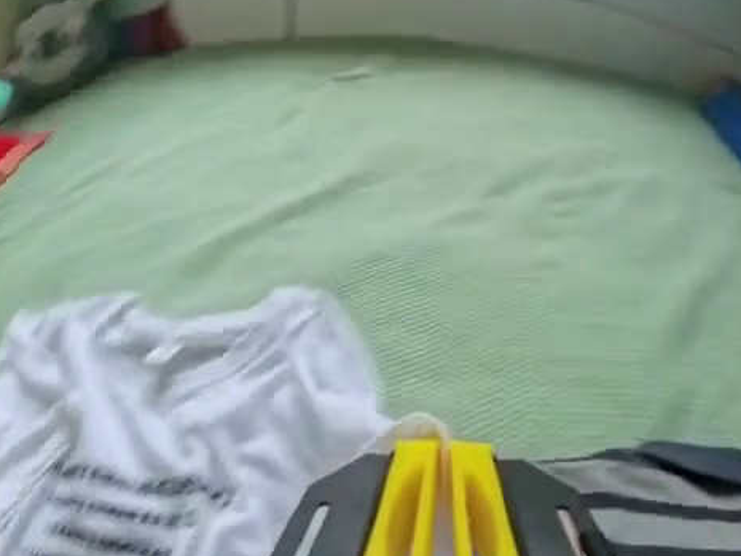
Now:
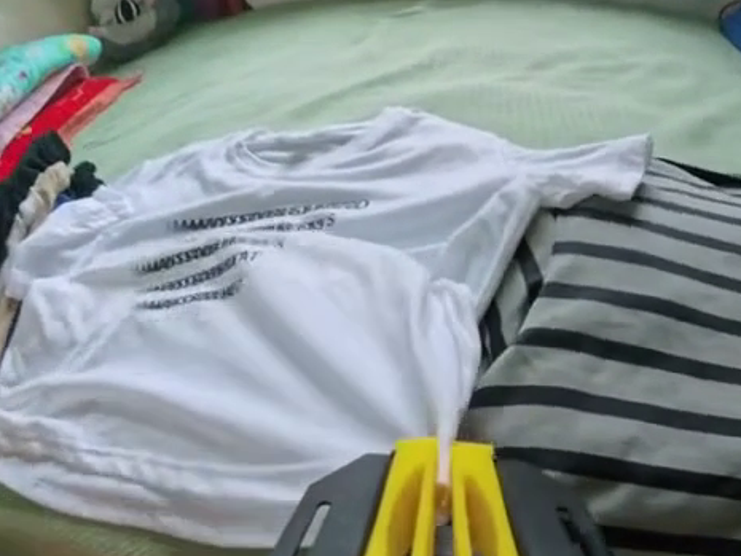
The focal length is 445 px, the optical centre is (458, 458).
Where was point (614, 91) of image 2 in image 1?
[588, 243]
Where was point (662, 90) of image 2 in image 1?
[644, 234]
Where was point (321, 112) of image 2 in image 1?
[216, 265]
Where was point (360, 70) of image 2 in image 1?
[277, 183]
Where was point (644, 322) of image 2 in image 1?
out of view
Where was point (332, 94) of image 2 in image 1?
[235, 231]
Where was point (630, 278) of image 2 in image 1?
out of view
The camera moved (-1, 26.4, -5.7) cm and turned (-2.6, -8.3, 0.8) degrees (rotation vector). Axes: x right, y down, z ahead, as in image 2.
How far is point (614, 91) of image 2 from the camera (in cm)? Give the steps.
In image 1: (588, 243)
Lens distortion: too large to triangulate
Depth ≈ 51.5 cm
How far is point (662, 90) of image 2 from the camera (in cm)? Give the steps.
In image 1: (644, 234)
Lens distortion: too large to triangulate
Depth ≈ 52.6 cm
